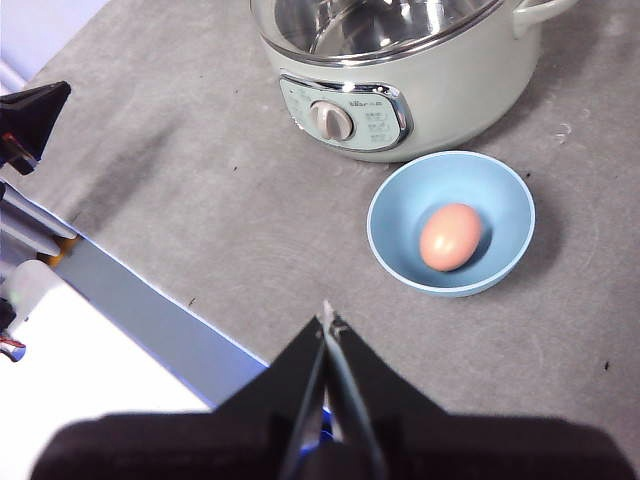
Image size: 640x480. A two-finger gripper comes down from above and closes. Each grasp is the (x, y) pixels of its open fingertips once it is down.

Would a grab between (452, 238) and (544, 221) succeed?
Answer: Yes

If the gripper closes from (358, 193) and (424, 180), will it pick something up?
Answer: No

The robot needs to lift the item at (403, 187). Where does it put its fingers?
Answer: [[458, 232], [544, 219]]

